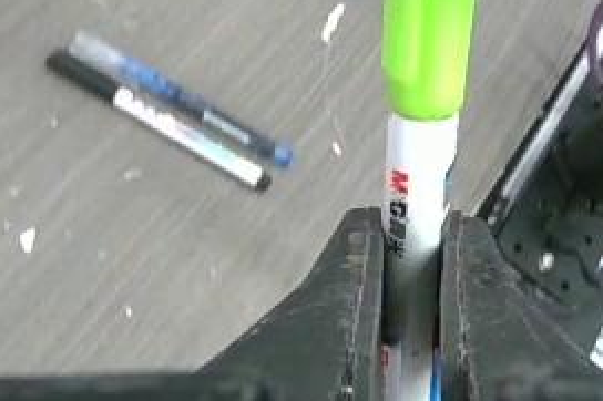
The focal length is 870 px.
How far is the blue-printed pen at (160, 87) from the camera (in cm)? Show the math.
True size ≈ 14.2 cm
Opposite edges: (73, 39), (292, 161)
Size in the image = √((292 - 73)² + (161 - 39)²) = 251 px
Depth = focal length · true size / size in the image = 870 · 14.2 / 251 = 49.2 cm
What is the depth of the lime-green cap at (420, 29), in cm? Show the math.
True size ≈ 1.1 cm
Opposite edges: (383, 26), (470, 34)
Size in the image = √((470 - 383)² + (34 - 26)²) = 87 px
Depth = focal length · true size / size in the image = 870 · 1.1 / 87 = 11.0 cm
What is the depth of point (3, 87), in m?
0.470
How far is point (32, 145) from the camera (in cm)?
46.4
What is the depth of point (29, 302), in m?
0.433
